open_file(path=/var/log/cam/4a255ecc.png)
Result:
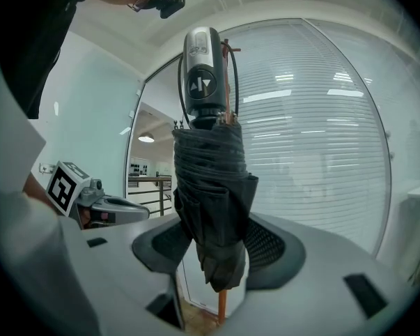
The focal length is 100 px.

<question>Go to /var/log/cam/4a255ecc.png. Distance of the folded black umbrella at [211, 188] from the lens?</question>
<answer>Roughly 6.6 cm from the viewpoint.</answer>
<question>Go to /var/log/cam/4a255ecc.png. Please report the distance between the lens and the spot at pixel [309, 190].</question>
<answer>Close to 27.5 cm.</answer>
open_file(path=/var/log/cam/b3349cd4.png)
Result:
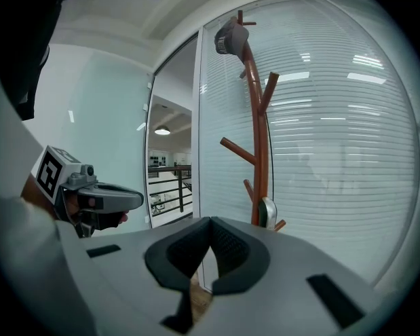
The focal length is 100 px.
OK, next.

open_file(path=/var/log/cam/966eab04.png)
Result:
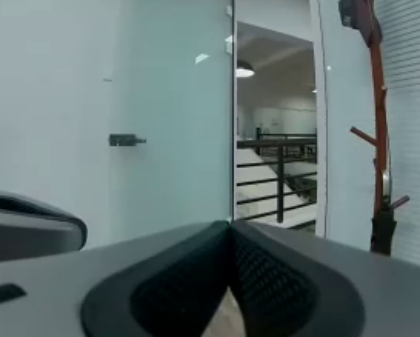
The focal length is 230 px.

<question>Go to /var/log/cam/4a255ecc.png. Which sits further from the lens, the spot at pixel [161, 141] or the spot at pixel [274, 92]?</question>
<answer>The spot at pixel [161, 141].</answer>
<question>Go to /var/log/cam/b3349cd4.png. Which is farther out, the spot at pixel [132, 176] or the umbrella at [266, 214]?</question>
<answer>The spot at pixel [132, 176] is the farther one.</answer>
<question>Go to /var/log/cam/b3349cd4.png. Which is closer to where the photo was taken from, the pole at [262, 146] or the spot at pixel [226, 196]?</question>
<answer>Pretty sure it's the pole at [262, 146].</answer>
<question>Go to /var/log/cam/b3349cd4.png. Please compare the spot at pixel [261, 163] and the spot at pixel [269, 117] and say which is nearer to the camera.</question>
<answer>The spot at pixel [261, 163], I think.</answer>
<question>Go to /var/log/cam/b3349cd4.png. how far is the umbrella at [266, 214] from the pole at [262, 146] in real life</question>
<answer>Best guess: 14.1 cm.</answer>
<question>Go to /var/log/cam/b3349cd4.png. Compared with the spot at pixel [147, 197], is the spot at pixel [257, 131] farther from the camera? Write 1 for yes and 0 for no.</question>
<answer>0</answer>
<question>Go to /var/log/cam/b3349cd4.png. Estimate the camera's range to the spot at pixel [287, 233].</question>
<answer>The depth is 27.8 cm.</answer>
